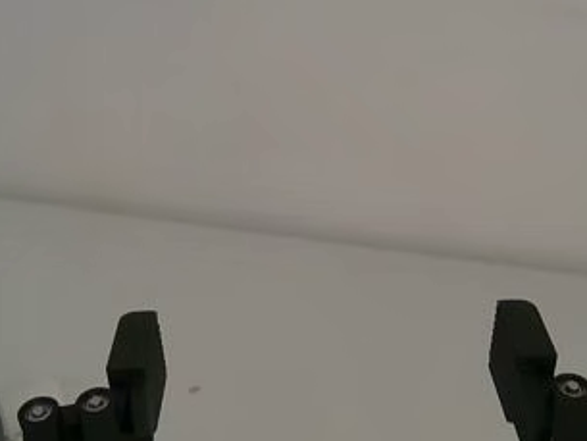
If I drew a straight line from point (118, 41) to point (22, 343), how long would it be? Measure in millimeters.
around 212 mm
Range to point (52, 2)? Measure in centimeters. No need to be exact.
around 51 cm
